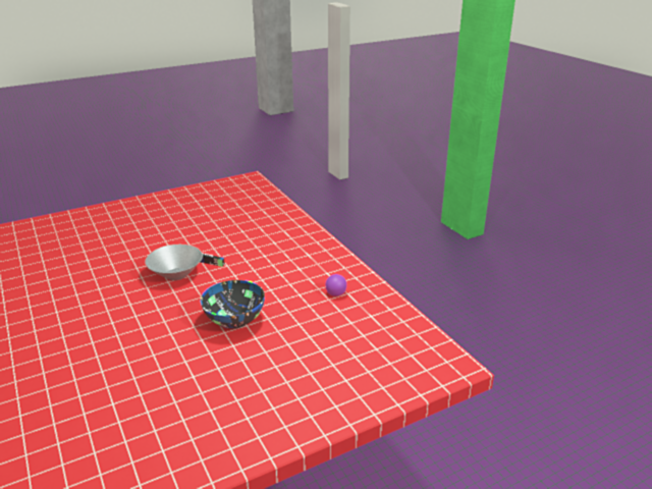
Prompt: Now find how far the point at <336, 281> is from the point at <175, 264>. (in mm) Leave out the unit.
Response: 334

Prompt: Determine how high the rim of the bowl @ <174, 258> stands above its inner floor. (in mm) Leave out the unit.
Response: 35

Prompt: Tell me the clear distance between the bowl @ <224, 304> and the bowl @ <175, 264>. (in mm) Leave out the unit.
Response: 91

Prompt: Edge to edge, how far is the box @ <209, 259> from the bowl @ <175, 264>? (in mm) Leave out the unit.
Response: 17

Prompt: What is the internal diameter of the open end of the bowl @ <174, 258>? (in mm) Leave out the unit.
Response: 104

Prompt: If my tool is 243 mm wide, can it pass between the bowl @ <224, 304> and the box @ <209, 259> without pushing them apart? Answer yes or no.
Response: No.

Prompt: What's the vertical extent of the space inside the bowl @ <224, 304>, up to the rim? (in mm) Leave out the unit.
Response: 47

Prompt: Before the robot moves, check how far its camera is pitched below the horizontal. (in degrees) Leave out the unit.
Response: 30

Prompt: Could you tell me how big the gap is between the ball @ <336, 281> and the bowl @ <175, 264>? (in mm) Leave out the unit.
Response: 243

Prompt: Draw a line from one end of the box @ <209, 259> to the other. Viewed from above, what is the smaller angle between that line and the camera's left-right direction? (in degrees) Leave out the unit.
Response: 20

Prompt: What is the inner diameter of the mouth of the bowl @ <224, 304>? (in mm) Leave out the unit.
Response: 104

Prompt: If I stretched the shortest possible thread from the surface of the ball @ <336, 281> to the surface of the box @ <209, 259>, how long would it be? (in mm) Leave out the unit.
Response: 223

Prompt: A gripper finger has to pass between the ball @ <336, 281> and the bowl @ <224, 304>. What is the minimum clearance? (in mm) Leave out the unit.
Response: 120

